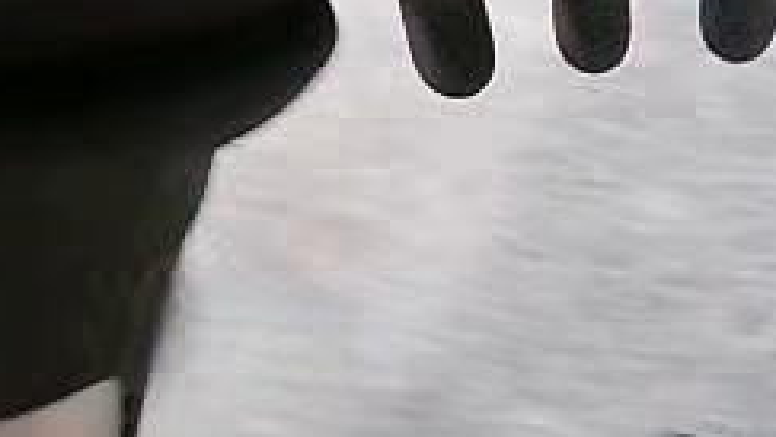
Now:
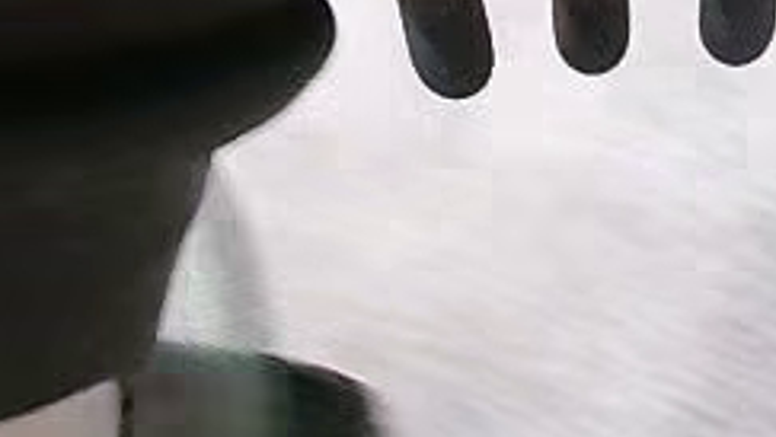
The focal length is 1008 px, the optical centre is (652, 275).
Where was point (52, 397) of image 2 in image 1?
on the gripper
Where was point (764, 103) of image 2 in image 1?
out of view
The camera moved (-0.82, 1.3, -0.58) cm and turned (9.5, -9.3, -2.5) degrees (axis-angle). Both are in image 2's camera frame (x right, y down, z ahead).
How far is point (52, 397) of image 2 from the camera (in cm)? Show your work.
In image 1: it moves with the camera, so can't triangulate
Estimated depth: about 6.1 cm
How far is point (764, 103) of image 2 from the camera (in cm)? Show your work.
In image 1: out of view, so can't triangulate
Estimated depth: about 71.9 cm
